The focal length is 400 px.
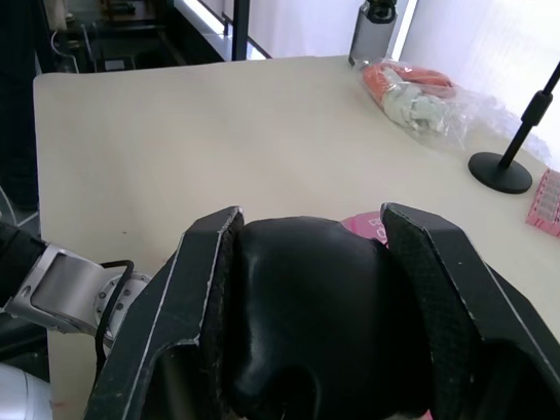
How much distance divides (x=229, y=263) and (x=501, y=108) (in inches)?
31.78

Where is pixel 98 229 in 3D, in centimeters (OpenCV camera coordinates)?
(-22.8, 2.4, 49.8)

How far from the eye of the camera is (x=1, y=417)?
0.472 metres

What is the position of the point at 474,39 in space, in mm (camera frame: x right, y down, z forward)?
(461, -405, 927)

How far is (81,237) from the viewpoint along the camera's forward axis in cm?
48.5

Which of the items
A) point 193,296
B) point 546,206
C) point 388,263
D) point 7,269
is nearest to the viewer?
point 193,296

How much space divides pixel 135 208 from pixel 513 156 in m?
0.607

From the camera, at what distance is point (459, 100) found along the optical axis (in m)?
0.736

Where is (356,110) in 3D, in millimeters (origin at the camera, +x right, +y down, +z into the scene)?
(155, -202, 802)

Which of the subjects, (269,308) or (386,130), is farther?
(386,130)

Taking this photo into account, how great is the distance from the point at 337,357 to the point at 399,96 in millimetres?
765

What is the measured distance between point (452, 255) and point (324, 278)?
2.3cm

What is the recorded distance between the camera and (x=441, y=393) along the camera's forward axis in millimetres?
68

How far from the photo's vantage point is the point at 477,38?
92.1 centimetres

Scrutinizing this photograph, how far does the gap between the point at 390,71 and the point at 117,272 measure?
0.683 metres

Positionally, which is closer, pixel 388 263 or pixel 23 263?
pixel 388 263

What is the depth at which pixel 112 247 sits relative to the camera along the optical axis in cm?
48.0

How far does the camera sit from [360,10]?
0.899 m

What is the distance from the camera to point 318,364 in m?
0.067

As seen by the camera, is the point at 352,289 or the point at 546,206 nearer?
the point at 352,289

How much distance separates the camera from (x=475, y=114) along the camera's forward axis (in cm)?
71.0

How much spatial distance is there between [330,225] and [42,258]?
1.010 feet

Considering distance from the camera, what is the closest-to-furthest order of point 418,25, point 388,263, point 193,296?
point 193,296 → point 388,263 → point 418,25
